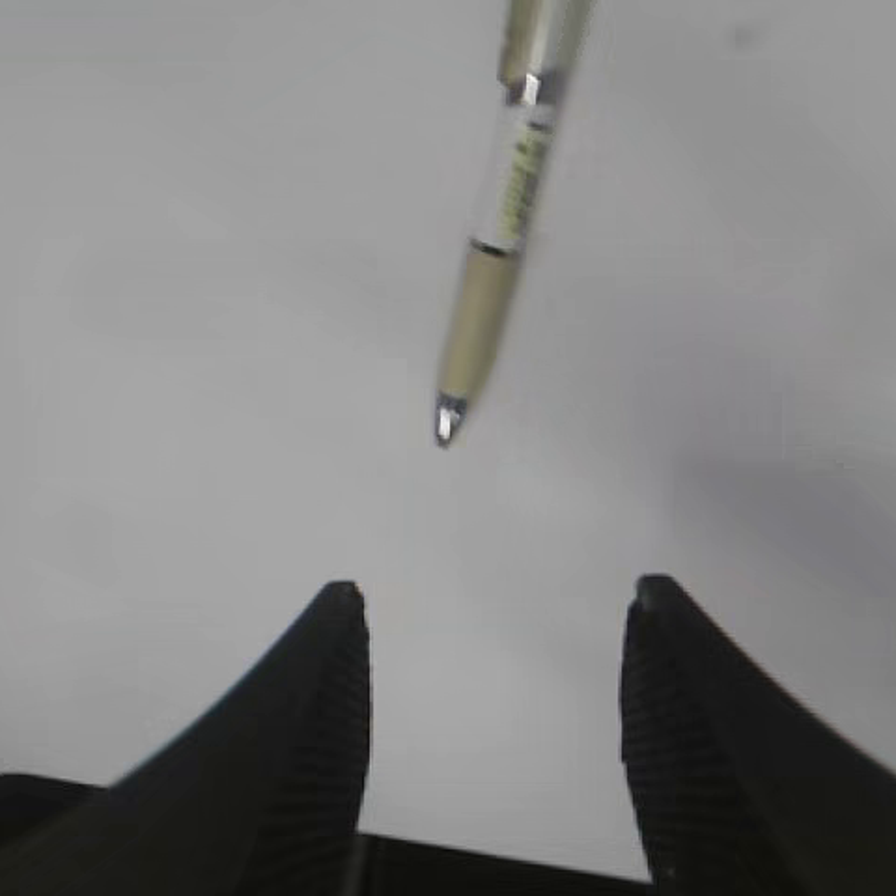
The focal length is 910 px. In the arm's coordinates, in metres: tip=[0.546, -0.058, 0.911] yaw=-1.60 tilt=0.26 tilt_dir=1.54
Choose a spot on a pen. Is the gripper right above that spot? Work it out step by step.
Pen: at (544, 28)
Where the gripper would land: (604, 318)
Error right in the image ≈ -0.016 m
Error up in the image ≈ 0.067 m
Image right, in the arm's axes = (cos(yaw), sin(yaw)) = (cos(-1.60), sin(-1.60)) = (-0.029, -1.000)
Image up, in the arm's axes = (-sin(yaw), cos(yaw)) = (1.000, -0.029)
Move = error right * image right + error up * image up = -0.016 * (-0.029, -1.000) + 0.067 * (1.000, -0.029) = (0.067, 0.014) m
New position = tip + move = (0.546, -0.058) + (0.067, 0.014) = (0.613, -0.044) m
Length of the move = sqrt(0.067^2 + 0.014^2) = 0.068 m
Lined up (within 0.02 m)? 0.068 >= 0.02, so no
